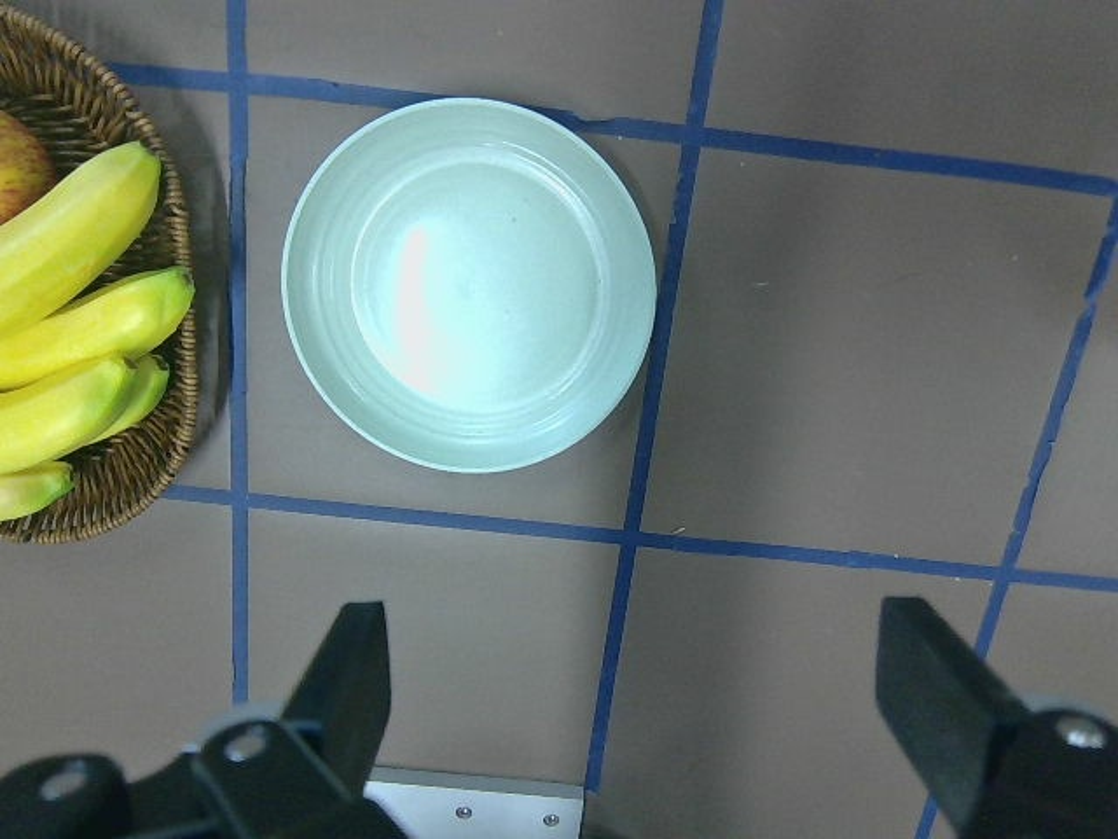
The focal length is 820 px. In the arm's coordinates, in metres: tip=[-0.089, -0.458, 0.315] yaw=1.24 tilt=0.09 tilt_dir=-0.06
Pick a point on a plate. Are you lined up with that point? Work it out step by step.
Plate: pixel (472, 275)
Going straight down, the gripper lands at: (591, 327)
Offset right in the image ≈ -0.064 m
Offset up in the image ≈ 0.030 m
Image right, in the arm's axes = (cos(yaw), sin(yaw)) = (cos(1.24), sin(1.24)) = (0.325, 0.946)
Image up, in the arm's axes = (-sin(yaw), cos(yaw)) = (-0.946, 0.325)
Move = offset right × image right + offset up × image up = -0.064 × (0.325, 0.946) + 0.030 × (-0.946, 0.325) = (-0.049, -0.051) m
Goal = tip + move = (-0.089, -0.458) + (-0.049, -0.051) = (-0.138, -0.509) m
Distance to move = √((-0.049)² + (-0.051)²) = 0.071 m
Lined up (within 0.02 m)? 0.071 ≥ 0.02, so no
